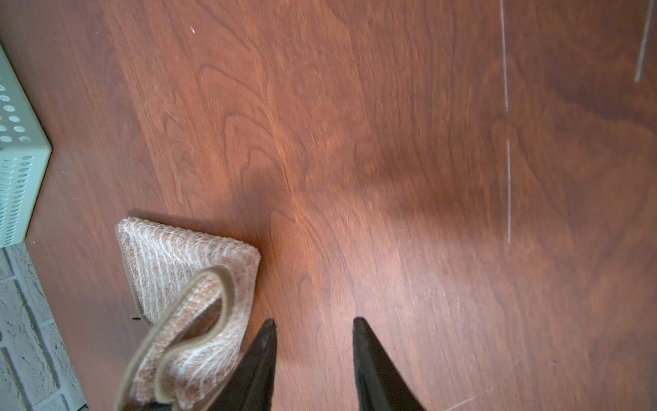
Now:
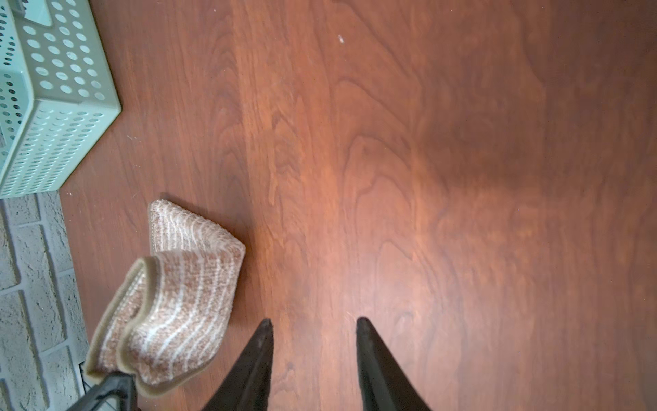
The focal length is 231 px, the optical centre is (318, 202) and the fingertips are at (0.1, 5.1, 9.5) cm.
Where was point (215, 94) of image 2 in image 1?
[116, 111]
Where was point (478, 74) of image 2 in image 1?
[297, 29]
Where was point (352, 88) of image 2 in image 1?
[211, 72]
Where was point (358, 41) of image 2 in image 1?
[205, 28]
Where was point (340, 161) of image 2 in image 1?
[220, 145]
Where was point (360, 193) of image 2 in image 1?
[242, 170]
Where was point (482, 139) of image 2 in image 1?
[316, 90]
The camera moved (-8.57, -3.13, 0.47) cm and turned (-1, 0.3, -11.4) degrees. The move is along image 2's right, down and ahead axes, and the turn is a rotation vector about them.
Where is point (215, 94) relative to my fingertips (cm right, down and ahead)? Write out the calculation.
Same point in image 1: (116, 111)
Lens distortion: small
Corrected for the turn = (116, 111) rotated by (1, -0.3, 11.4) degrees = (135, 67)
Disparity in x = 135 - 215 = -80 px
Pixels from centre = 135 - 318 = -183 px
Depth = (focal length × move right - pixels from centre × move ahead) / disparity = (231 × (-8.57) - (-183) × 0.47) / (-80) = (-1979.67 - (-86.01)) / (-80) = -1893.66 / (-80) = 23.7 cm
Right of the camera ≈ -10.5 cm
Down from the camera ≈ -10.3 cm
From the fingertips = (right, down, depth) - fingertips = (-10.5, -10.3, 23.7) - (0.1, 5.1, 9.5) = (-10.6, -15.4, 14.2) cm
Is that point where the fingertips would close? no
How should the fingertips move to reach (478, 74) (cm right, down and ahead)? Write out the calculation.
Same point in image 1: (297, 29)
Lens distortion: small
Corrected for the turn = (297, 29) rotated by (1, -0.3, 11.4) degrees = (331, 22)
Disparity in x = 331 - 478 = -147 px
Pixels from centre = 331 - 318 = 13 px
Depth = (focal length × move right - pixels from centre × move ahead) / disparity = (231 × (-8.57) - 13 × 0.47) / (-147) = (-1979.67 - 6.11) / (-147) = -1985.78 / (-147) = 13.5 cm
Right of the camera ≈ 9.4 cm
Down from the camera ≈ -7.0 cm
From the fingertips = (right, down, depth) - fingertips = (9.4, -7.0, 13.5) - (0.1, 5.1, 9.5) = (9.3, -12.1, 4.0) cm
Is that point where the fingertips would close? no
